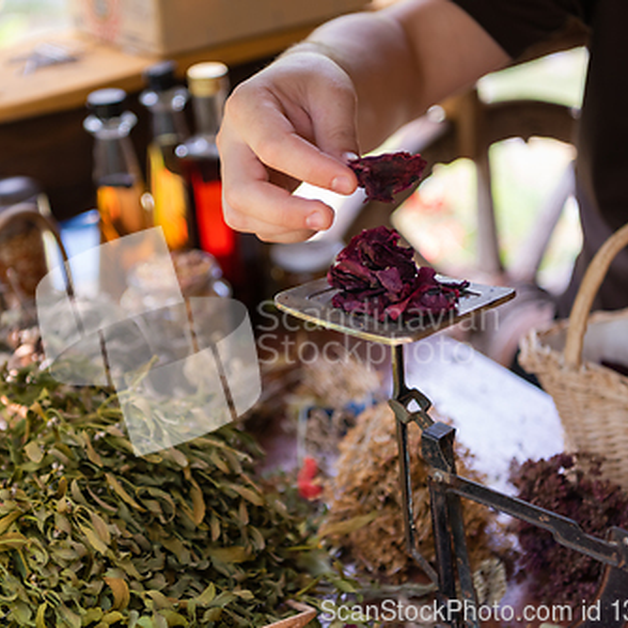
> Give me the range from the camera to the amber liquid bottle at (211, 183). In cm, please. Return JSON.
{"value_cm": 117.2}
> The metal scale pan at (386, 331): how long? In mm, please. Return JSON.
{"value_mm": 125}
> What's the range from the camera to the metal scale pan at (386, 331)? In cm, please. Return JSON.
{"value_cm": 63.7}
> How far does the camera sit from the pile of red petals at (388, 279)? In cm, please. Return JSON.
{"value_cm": 66.5}
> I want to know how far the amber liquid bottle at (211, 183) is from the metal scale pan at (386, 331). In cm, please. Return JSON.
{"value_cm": 56.2}
